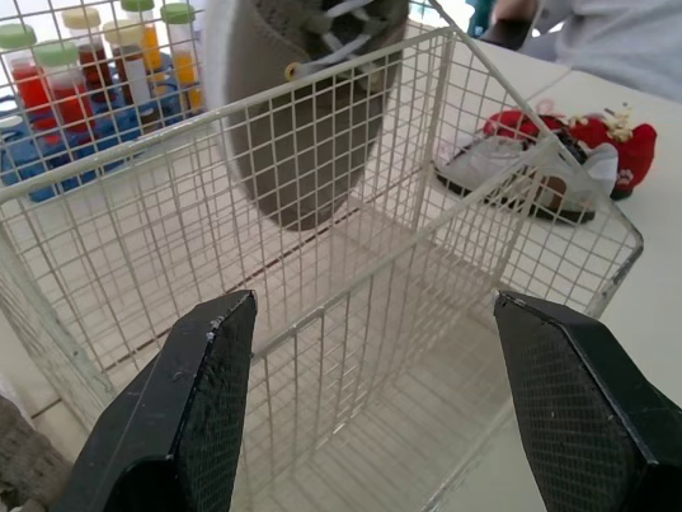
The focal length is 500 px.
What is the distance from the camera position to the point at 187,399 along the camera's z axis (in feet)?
0.204

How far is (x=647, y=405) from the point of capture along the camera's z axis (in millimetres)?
63

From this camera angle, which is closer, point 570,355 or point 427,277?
point 570,355

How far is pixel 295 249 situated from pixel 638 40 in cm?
88.4

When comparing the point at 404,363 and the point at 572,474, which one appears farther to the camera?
the point at 404,363

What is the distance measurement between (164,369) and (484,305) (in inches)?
12.90

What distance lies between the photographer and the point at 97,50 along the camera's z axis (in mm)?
451

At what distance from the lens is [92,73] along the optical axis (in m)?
0.448

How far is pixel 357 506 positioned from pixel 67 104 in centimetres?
40.1

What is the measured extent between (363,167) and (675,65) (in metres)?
0.886

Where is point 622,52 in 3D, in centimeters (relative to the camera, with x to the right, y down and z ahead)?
(52.1, -37.6, 93.4)

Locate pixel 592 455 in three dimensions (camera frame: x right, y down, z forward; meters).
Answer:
(0.034, 0.027, 0.068)

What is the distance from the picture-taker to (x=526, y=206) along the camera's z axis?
0.975 ft

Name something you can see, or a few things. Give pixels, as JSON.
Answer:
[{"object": "basket", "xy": [89, 388]}]

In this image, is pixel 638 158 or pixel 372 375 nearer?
pixel 372 375

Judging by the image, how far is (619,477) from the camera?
0.062m

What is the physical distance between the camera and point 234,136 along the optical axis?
0.219 meters

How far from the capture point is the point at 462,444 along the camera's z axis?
290mm
